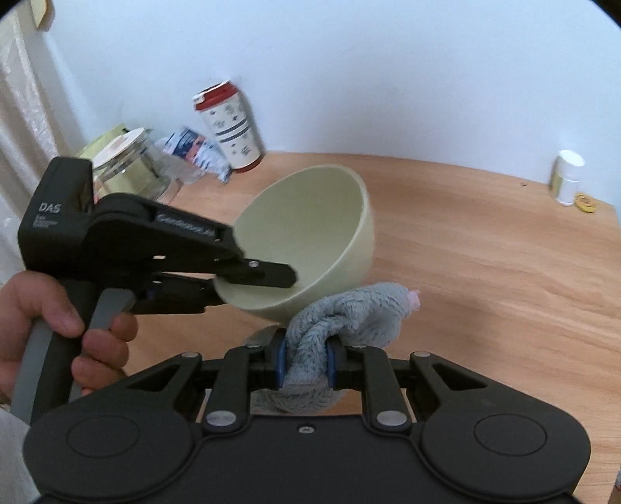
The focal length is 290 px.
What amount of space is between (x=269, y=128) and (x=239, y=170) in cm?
10.9

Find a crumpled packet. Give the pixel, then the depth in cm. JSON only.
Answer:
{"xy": [194, 151], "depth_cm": 53.8}

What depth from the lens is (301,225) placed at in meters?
0.242

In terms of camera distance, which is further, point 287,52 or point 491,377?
point 287,52

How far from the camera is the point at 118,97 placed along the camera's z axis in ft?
2.148

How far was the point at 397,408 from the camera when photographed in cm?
6.0

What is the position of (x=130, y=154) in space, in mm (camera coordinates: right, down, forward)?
(-384, -241, 496)

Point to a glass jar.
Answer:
[128,163]

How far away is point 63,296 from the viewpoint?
117 millimetres

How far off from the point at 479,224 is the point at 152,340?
1.563ft

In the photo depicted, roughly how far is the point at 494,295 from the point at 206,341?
0.342 meters

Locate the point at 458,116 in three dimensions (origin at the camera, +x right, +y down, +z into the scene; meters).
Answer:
(0.214, -0.221, 0.341)

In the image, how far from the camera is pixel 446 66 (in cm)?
29.0

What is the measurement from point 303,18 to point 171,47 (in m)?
0.336

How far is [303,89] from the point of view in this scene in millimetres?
433

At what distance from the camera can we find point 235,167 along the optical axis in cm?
56.7

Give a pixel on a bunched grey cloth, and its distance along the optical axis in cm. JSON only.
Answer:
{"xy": [349, 314], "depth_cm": 12.4}

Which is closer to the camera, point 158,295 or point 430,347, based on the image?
point 158,295

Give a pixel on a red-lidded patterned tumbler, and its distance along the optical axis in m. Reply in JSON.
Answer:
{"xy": [229, 128], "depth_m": 0.497}

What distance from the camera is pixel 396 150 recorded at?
44.9cm

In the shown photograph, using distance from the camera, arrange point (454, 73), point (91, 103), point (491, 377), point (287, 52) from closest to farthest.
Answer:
point (491, 377)
point (454, 73)
point (287, 52)
point (91, 103)

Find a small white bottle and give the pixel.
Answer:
(569, 176)
